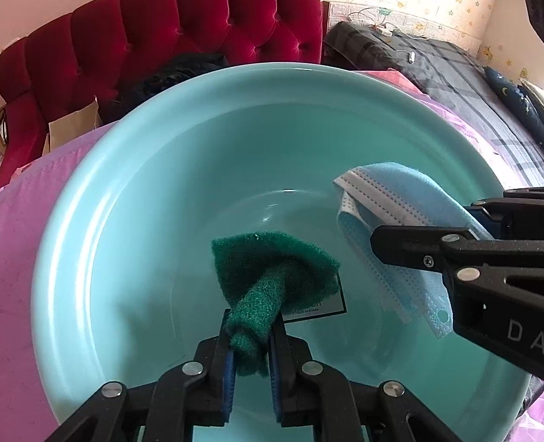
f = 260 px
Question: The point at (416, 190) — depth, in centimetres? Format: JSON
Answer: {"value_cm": 11.2}

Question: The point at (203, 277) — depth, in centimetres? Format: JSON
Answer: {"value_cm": 17.7}

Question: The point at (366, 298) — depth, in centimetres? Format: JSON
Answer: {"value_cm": 18.1}

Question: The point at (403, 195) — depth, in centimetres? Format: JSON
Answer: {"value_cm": 11.5}

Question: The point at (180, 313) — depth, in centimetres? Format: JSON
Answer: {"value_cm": 16.3}

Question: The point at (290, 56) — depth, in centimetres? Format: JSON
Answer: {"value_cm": 90.2}

